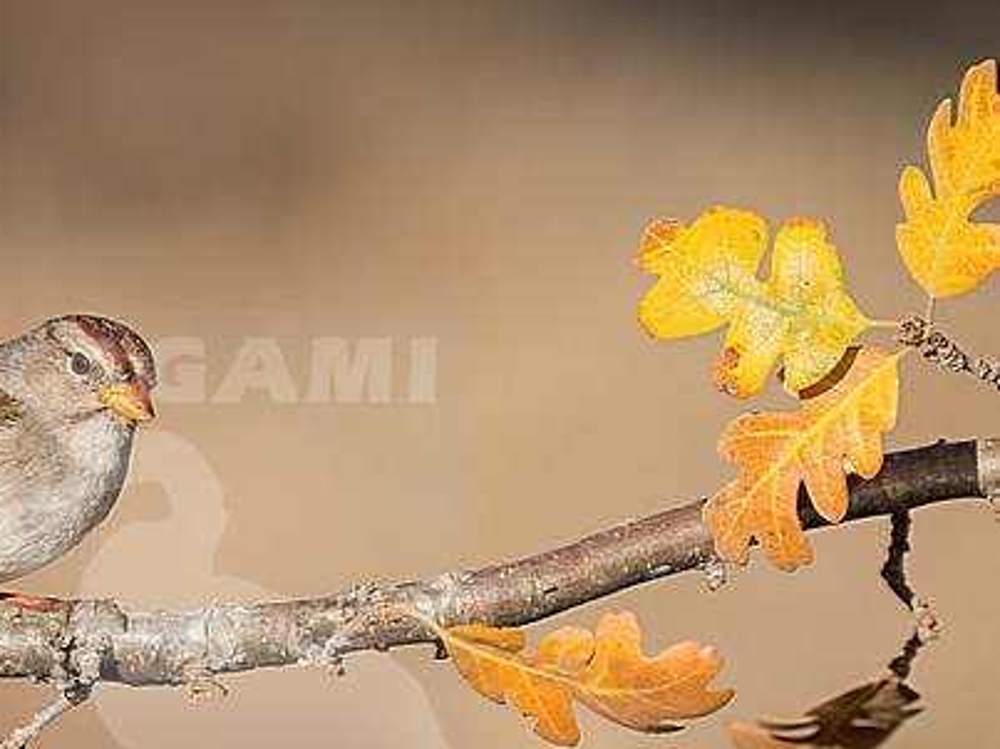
Estimate the actual length of the autumn leaf at pixel 586,675. Reply in plain English. The estimate for the length of the autumn leaf at pixel 586,675 is 60mm.
